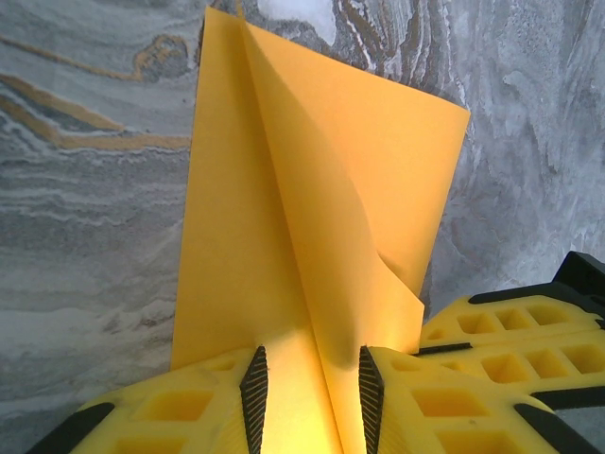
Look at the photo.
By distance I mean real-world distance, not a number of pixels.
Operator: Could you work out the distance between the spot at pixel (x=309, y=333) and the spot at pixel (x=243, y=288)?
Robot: 29mm
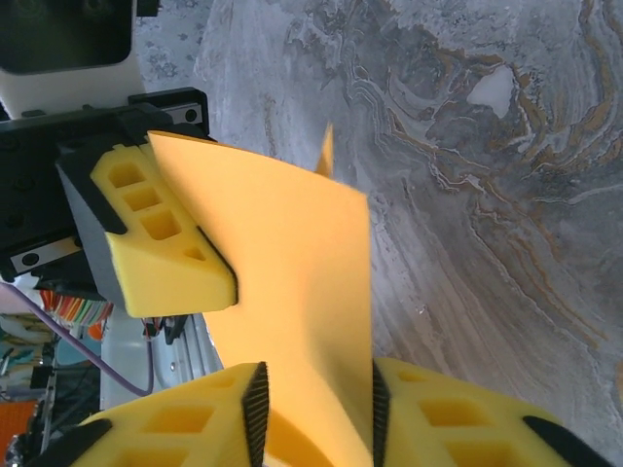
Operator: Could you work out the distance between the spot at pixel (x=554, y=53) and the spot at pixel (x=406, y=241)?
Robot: 92mm
